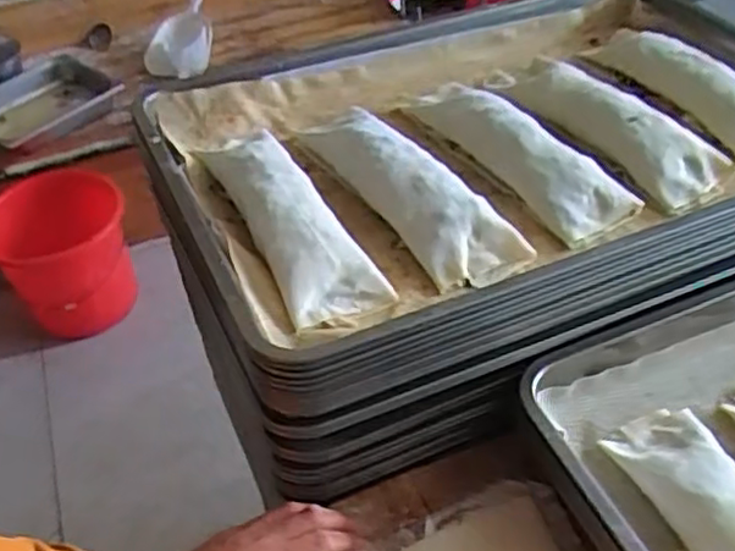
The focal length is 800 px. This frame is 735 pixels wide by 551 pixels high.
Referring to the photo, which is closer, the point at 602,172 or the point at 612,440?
the point at 612,440

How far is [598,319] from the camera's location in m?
0.616

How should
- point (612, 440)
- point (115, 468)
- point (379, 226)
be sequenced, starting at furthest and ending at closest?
point (115, 468) > point (379, 226) > point (612, 440)

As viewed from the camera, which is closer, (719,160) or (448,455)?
(448,455)

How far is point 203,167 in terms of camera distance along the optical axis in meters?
0.728

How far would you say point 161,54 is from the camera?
6.521 feet

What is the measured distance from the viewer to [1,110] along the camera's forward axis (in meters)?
1.902

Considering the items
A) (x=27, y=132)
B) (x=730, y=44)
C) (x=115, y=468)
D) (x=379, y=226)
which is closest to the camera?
(x=379, y=226)

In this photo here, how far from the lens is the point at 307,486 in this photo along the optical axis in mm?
617

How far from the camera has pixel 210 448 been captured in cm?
169.3

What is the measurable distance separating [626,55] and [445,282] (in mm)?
368

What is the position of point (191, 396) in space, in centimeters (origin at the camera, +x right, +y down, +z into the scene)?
(-38.6, 26.5, 172.5)

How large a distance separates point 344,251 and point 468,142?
7.28 inches

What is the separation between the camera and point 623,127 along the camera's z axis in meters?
0.707

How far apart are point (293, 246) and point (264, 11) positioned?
159.0 centimetres

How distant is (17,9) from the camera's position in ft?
6.857

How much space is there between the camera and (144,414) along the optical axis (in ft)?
5.668

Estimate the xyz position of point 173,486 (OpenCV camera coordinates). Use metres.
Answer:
(-0.416, 0.454, 1.679)

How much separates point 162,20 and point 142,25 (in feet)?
0.170

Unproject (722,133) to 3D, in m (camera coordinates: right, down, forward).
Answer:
(0.334, -0.132, 0.764)

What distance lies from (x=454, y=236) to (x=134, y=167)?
1380mm

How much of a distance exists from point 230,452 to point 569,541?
48.47 inches

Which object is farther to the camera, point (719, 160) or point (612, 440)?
point (719, 160)
